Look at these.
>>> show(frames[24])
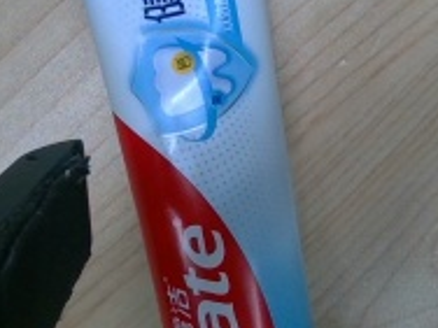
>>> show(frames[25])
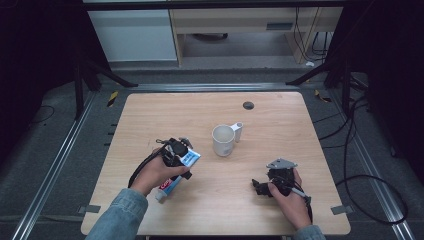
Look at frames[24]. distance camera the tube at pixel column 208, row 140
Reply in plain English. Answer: Depth: 12.3cm.
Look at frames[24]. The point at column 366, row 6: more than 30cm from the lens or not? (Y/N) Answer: N.
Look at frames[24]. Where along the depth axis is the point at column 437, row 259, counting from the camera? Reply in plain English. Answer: Depth: 15.2cm.
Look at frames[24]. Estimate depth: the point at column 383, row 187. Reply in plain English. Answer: It's roughly 15.0cm from the lens.
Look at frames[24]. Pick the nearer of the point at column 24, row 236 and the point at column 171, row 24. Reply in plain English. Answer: I'd say the point at column 24, row 236.
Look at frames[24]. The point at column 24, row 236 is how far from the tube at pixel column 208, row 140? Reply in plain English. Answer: I get 5.9cm.
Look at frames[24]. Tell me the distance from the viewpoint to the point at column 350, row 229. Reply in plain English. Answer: 15.2cm or so.
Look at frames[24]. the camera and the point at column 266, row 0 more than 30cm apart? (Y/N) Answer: N.
